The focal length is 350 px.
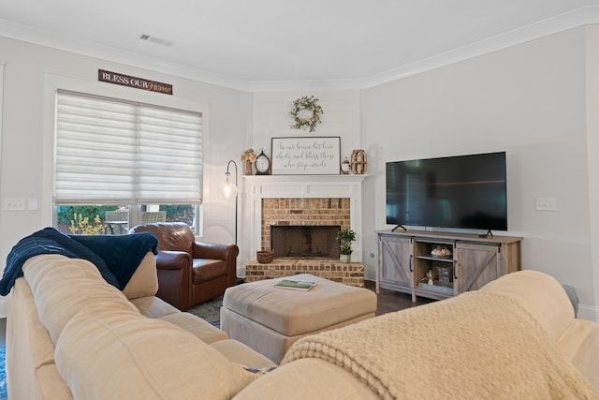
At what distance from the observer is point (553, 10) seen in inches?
126

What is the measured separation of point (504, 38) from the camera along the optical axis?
3.68 m

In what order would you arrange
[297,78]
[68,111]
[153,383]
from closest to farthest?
[153,383] < [68,111] < [297,78]

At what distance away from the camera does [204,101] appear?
15.8 feet

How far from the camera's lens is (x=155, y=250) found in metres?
2.49

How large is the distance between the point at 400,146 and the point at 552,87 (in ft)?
5.75

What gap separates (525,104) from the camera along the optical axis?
3.58 m

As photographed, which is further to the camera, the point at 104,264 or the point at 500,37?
the point at 500,37

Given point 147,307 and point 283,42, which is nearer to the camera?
point 147,307

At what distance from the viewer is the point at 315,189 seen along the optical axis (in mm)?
5000

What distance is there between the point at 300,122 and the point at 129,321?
4590 mm

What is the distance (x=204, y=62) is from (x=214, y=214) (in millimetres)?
2033

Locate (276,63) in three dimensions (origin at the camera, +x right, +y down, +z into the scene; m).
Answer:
(-0.30, -1.77, 4.48)

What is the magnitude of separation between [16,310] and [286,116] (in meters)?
4.27

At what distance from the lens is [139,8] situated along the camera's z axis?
319 cm

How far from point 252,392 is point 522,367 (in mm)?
500

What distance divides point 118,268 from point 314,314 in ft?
4.22

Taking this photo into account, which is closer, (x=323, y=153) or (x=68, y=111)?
(x=68, y=111)

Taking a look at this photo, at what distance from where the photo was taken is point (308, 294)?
2.34 m

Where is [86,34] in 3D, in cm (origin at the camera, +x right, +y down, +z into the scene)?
(-226, -176, 366)

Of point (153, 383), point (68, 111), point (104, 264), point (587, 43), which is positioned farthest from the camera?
point (68, 111)

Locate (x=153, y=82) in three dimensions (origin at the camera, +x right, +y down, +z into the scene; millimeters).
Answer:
(-1842, -1481, 4371)

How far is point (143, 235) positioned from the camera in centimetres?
242
